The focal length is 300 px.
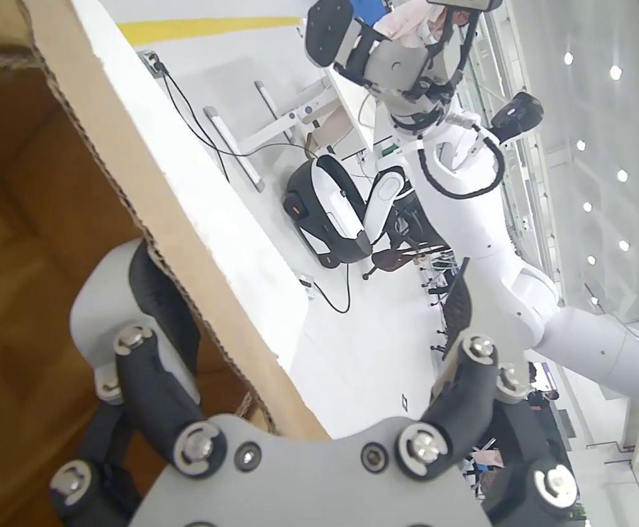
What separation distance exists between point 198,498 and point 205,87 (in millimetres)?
1850

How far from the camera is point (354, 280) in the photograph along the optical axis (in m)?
2.48

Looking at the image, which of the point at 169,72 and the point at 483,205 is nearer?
the point at 483,205

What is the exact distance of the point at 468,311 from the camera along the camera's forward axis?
103mm

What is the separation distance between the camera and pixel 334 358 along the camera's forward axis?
1.91 metres

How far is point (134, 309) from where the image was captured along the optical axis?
7.7 cm

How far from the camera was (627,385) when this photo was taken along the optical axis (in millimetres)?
413

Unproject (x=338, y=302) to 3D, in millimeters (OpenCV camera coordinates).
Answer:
(133, 273, 2131)

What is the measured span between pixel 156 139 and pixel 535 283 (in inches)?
22.37

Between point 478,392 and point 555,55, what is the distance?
7.29 m

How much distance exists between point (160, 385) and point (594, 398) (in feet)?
24.97

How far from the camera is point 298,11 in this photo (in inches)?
129.27

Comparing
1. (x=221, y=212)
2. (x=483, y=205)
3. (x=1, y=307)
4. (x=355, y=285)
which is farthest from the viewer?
(x=355, y=285)

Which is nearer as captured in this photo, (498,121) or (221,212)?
(221,212)

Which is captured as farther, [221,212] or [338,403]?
[338,403]

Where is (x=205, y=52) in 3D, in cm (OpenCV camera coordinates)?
(-65.2, -121.0, 160.0)

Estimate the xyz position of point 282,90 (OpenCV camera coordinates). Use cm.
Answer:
(-29.5, -139.5, 231.9)

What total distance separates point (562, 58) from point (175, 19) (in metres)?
6.45

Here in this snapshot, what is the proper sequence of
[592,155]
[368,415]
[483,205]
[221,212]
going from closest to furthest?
[483,205], [221,212], [368,415], [592,155]

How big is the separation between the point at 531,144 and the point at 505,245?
262.28 inches

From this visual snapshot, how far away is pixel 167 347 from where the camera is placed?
78mm

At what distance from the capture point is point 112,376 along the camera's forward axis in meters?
0.07

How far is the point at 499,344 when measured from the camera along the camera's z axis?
0.09 meters
